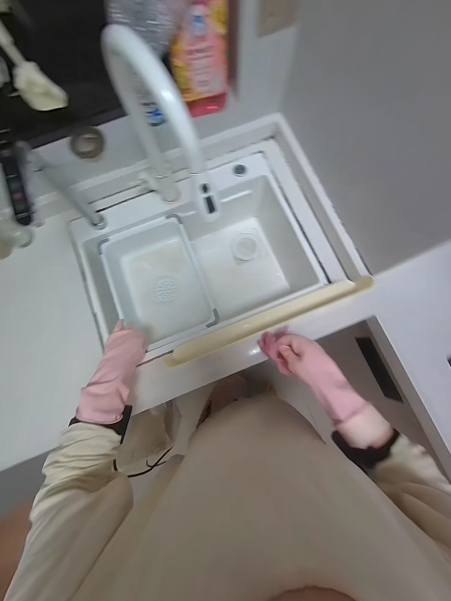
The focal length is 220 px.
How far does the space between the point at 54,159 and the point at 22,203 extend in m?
0.20

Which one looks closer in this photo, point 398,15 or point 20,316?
point 398,15

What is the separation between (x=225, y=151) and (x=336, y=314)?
1.971ft

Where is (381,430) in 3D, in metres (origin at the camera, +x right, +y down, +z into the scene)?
(0.249, 0.209, 0.351)

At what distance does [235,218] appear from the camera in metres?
0.81

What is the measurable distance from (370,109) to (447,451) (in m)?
0.83

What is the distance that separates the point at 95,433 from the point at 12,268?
0.60m

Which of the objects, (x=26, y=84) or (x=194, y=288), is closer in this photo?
(x=26, y=84)

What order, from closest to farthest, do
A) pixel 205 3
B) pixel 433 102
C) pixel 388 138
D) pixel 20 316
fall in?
pixel 205 3 → pixel 433 102 → pixel 388 138 → pixel 20 316

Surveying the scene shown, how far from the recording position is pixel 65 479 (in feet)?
1.01

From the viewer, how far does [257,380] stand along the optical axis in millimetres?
1264

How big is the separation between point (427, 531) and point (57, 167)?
0.84 metres

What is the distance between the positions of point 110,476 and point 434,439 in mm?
696

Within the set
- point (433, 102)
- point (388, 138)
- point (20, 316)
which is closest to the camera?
point (433, 102)

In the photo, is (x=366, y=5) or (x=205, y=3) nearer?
(x=205, y=3)

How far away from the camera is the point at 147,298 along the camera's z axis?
695mm

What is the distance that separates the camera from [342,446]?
0.42m

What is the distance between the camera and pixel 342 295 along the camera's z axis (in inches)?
20.47

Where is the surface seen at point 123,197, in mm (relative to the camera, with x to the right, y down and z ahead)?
(-292, -297, 628)

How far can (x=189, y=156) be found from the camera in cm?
30.6

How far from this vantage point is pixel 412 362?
1.972ft

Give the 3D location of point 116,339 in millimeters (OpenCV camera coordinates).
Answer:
(-256, 93, 514)

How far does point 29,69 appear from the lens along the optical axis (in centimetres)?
37.9
